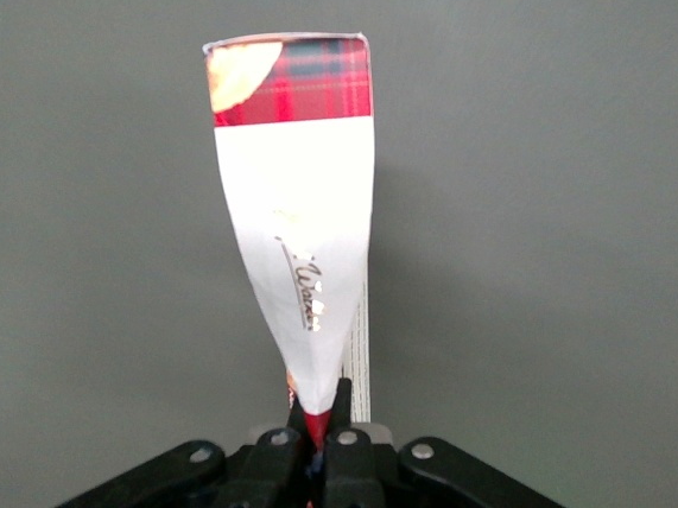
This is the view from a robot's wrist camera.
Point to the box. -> (302,224)
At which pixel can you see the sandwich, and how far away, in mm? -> sandwich not visible
